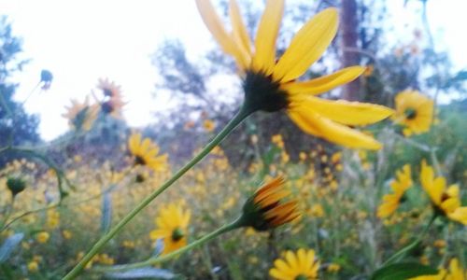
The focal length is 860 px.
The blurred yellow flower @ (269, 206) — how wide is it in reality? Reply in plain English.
About 1.5 cm.
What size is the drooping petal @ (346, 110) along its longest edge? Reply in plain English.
Roughly 3.3 cm.
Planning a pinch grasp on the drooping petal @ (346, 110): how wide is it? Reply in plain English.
My estimate is 0.7 cm.
